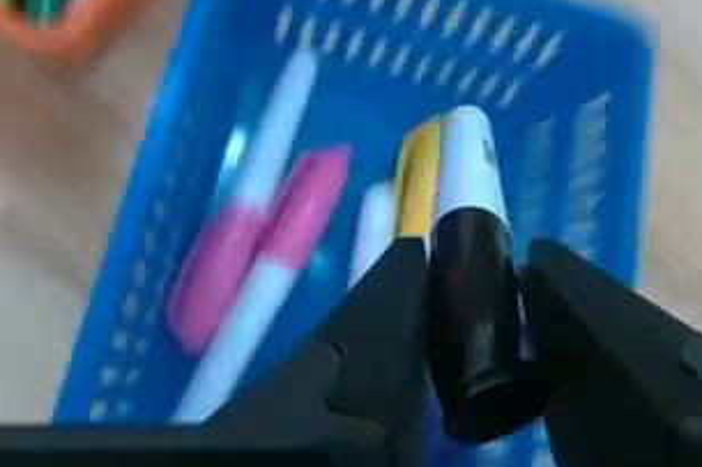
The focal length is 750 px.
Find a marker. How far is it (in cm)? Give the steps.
Location: (222, 256)
Edge pixels: (179, 340), (317, 64)
Apparent size = sqrt((317 - 179)**2 + (340 - 64)**2) = 309 px
Real size ~ 8.5 cm
Distance = focal length * real size / apparent size = 750 * 8.5 / 309 = 20.6 cm
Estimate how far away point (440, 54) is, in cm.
21.3
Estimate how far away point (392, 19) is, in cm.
20.4
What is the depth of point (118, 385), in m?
0.155
